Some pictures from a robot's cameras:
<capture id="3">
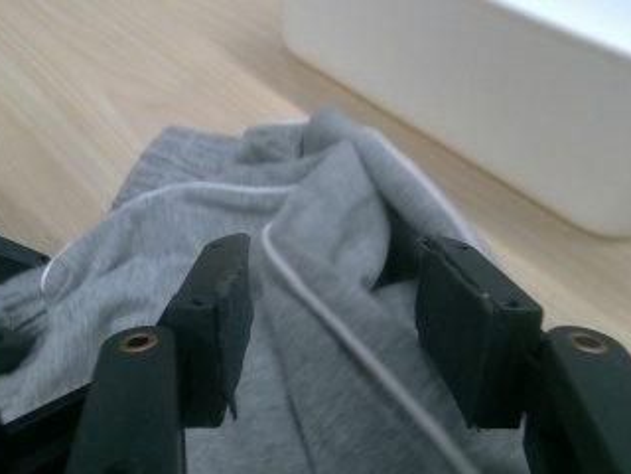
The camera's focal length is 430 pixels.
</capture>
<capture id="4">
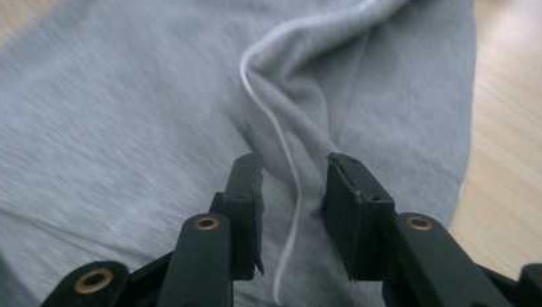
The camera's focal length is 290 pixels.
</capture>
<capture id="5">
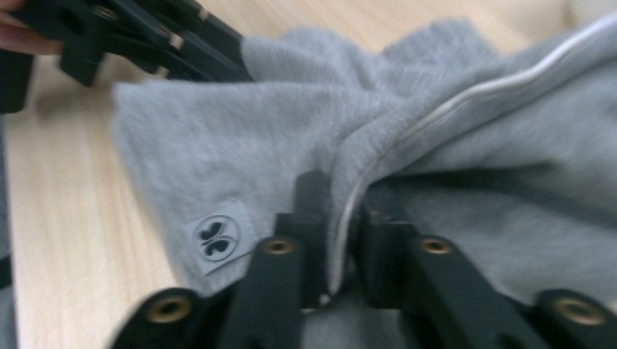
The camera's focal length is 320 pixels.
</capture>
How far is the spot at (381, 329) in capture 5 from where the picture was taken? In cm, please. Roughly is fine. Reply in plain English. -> It's 9cm away.
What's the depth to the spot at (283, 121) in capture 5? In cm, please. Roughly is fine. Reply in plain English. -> It's about 16cm away.
